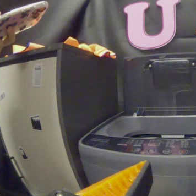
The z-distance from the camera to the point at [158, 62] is 55.0 cm.
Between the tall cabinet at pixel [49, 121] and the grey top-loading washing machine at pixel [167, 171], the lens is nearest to the grey top-loading washing machine.
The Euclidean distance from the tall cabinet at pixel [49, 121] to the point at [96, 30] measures 77.0 cm.
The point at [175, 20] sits 72.7 cm from the camera.
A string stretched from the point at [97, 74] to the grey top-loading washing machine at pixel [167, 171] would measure 37.3 cm.
